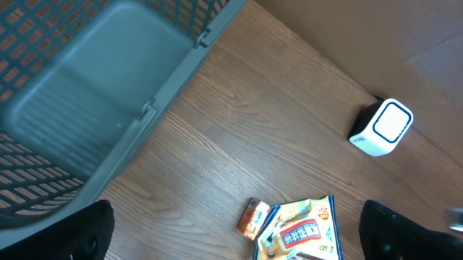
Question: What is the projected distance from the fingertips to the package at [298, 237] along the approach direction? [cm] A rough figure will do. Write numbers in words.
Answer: twenty-six centimetres

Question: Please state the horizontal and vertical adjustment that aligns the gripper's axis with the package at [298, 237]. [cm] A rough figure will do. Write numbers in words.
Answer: right thirteen centimetres, then down thirty-four centimetres

